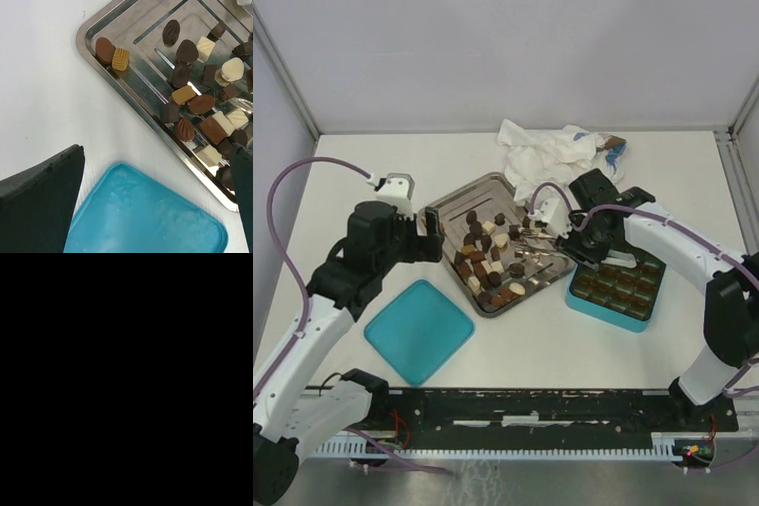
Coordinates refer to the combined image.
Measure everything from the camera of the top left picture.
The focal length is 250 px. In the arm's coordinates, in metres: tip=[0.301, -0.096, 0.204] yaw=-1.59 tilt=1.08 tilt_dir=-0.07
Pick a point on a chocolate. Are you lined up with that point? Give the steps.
Chocolate: at (202, 104)
Where the gripper would land if lowered vertically: (146, 158)
Gap right in the image ~ 0.076 m
Gap up in the image ~ 0.071 m
Image right, in the arm's axes = (cos(yaw), sin(yaw)) = (cos(-1.59), sin(-1.59)) = (-0.019, -1.000)
Image up, in the arm's axes = (-sin(yaw), cos(yaw)) = (1.000, -0.019)
Move = gap right * image right + gap up * image up = 0.076 * (-0.019, -1.000) + 0.071 * (1.000, -0.019) = (0.070, -0.077) m
Goal = tip + move = (0.301, -0.096) + (0.070, -0.077) = (0.371, -0.173) m
Distance to move = sqrt(0.070**2 + (-0.077)**2) = 0.104 m
Lined up (within 0.02 m)? 0.104 >= 0.02, so no
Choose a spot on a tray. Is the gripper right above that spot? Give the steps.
Tray: at (182, 7)
Where the gripper would land if lowered vertically: (146, 158)
Gap right in the image ~ 0.055 m
Gap up in the image ~ 0.226 m
Image right, in the arm's axes = (cos(yaw), sin(yaw)) = (cos(-1.59), sin(-1.59)) = (-0.019, -1.000)
Image up, in the arm's axes = (-sin(yaw), cos(yaw)) = (1.000, -0.019)
Move = gap right * image right + gap up * image up = 0.055 * (-0.019, -1.000) + 0.226 * (1.000, -0.019) = (0.225, -0.059) m
Goal = tip + move = (0.301, -0.096) + (0.225, -0.059) = (0.526, -0.155) m
Distance to move = sqrt(0.225**2 + (-0.059)**2) = 0.233 m
Lined up (within 0.02 m)? 0.233 >= 0.02, so no
